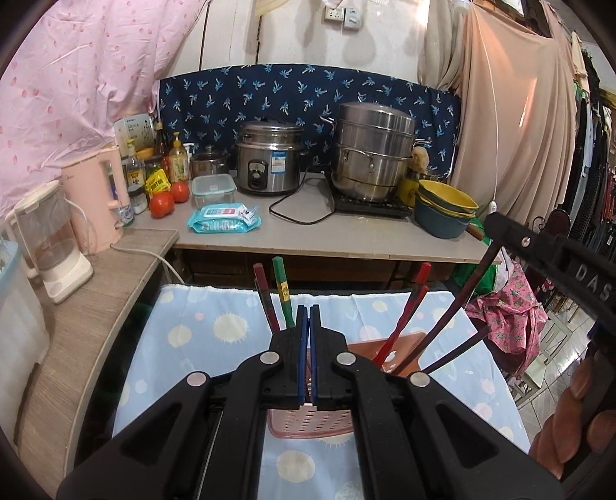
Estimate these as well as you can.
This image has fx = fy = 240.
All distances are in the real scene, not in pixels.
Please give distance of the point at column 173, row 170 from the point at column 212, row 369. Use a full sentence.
The vector from the point at column 173, row 170 to the point at column 212, row 369 has a length of 31.8 in.

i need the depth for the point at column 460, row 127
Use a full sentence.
The range from the camera to the point at column 460, row 127 is 32.8 in.

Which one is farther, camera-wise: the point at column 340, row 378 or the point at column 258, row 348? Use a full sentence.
In terms of distance to the camera, between the point at column 340, row 378 and the point at column 258, row 348 the larger belongs to the point at column 258, row 348.

